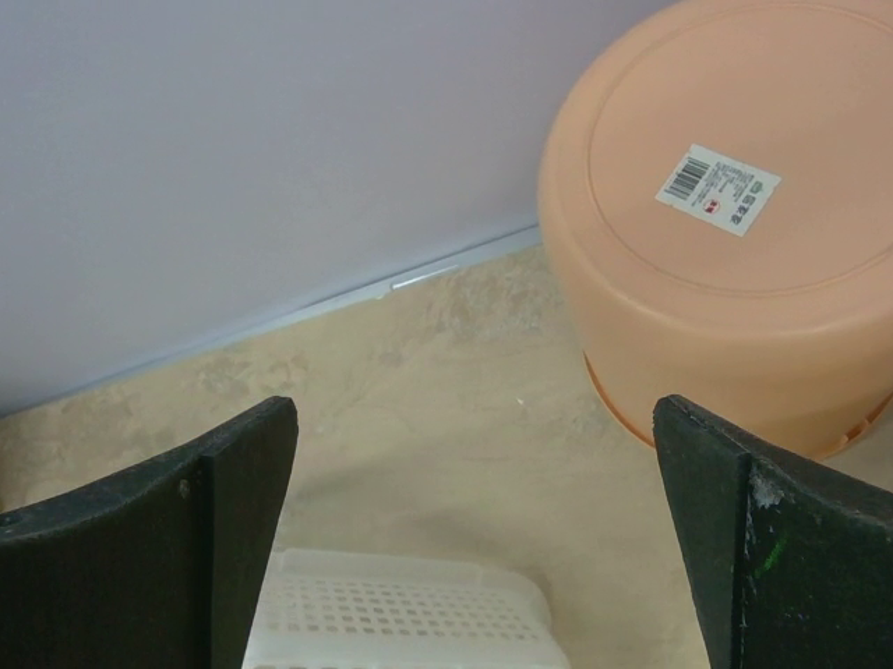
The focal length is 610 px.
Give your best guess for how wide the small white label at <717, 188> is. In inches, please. around 1.6 inches
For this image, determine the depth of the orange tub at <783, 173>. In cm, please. around 25.4 centimetres
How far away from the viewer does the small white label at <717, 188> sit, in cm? around 26.1 centimetres
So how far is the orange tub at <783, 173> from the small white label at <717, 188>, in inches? around 1.1 inches
